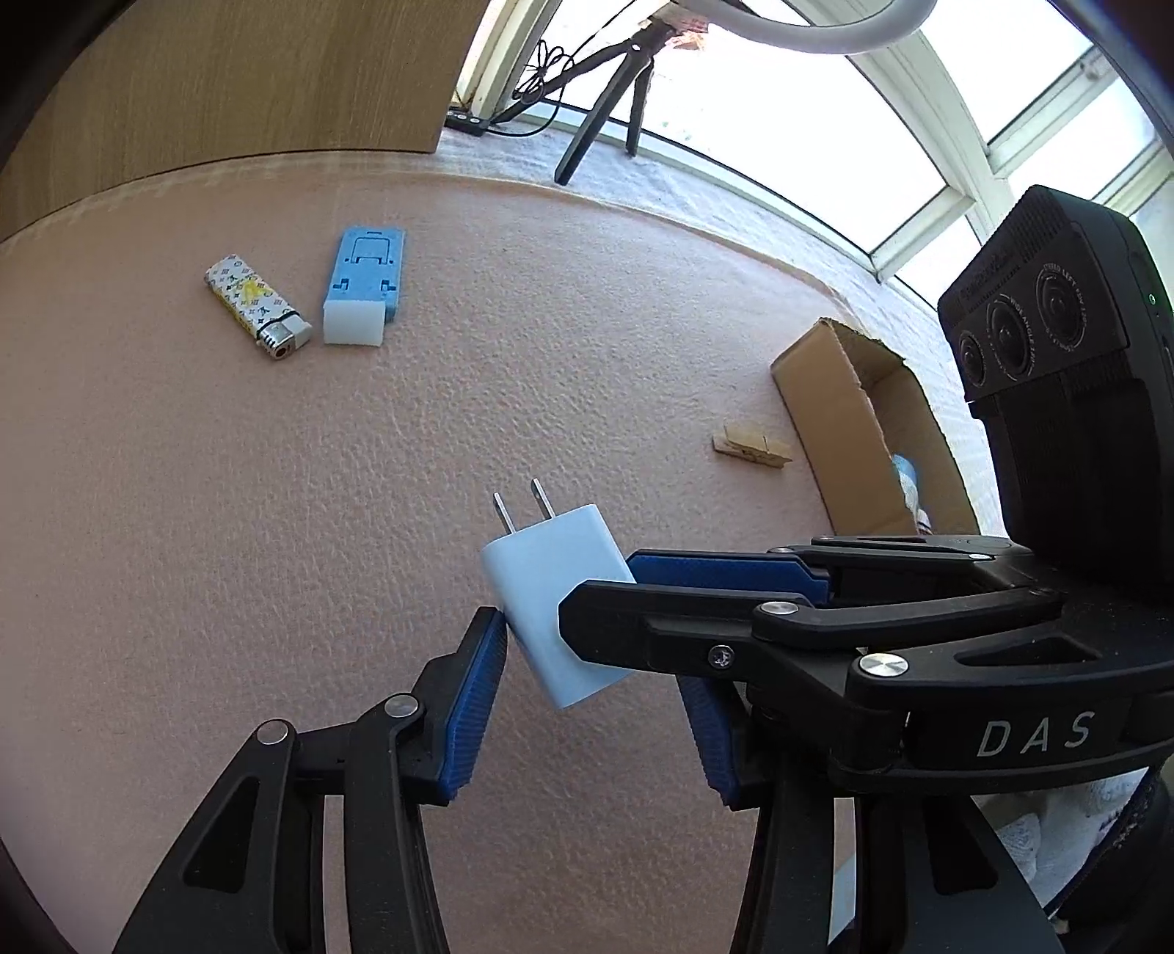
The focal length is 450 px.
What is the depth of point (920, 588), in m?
0.100
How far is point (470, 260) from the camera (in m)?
0.234
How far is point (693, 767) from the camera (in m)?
0.170
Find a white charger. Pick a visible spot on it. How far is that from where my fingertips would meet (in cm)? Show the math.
Where the fingertips would meet: at (589, 618), depth ~ 13.1 cm
White charger: at (536, 564), depth ~ 11.5 cm
Ahead = object depth - fingertip depth = 11.5 - 13.1 = -1.6 cm
Right of the fingertips ~ -1.4 cm
Down from the fingertips ~ -1.8 cm
Distance = sqrt(ahead**2 + right**2 + down**2) = sqrt((-1.6)**2 + (-1.4)**2 + (-1.8)**2) = 2.8 cm
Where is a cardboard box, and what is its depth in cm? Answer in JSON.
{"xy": [858, 409], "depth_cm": 25.3}
